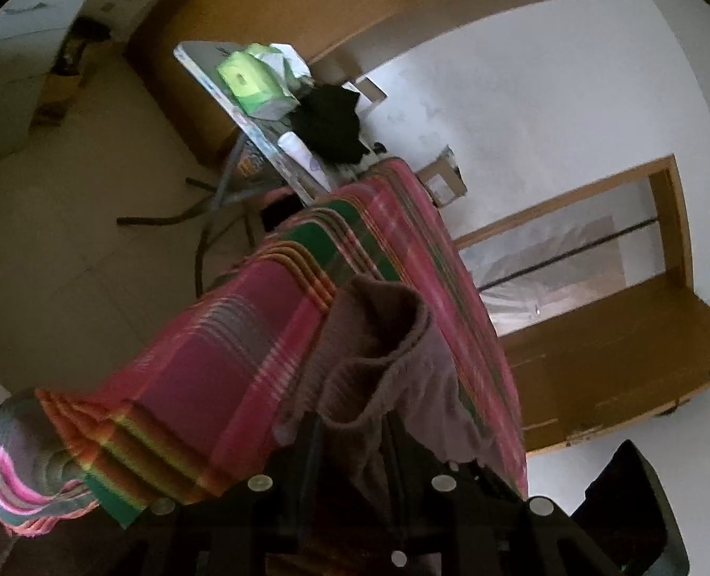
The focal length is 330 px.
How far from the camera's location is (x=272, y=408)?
138 mm

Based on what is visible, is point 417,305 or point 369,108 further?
point 369,108

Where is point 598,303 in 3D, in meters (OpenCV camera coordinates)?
(1.662, 0.036, 1.774)

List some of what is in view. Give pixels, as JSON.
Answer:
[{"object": "mauve knit garment", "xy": [374, 346]}]

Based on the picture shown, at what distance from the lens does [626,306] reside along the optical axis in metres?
1.560

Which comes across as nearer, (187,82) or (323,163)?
(323,163)

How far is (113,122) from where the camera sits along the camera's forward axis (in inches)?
32.41

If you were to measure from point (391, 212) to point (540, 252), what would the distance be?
1799mm

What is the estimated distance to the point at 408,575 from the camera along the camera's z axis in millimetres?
84

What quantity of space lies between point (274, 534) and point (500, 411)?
619 millimetres

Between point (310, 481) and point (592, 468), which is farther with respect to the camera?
point (592, 468)

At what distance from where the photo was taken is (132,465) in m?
0.077

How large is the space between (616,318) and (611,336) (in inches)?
7.77

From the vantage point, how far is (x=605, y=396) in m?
1.134

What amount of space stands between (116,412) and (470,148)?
1626mm

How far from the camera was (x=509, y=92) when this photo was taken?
47.54 inches

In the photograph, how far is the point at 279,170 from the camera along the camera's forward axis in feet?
1.693

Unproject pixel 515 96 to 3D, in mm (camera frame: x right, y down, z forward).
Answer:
(738, -935, 1206)
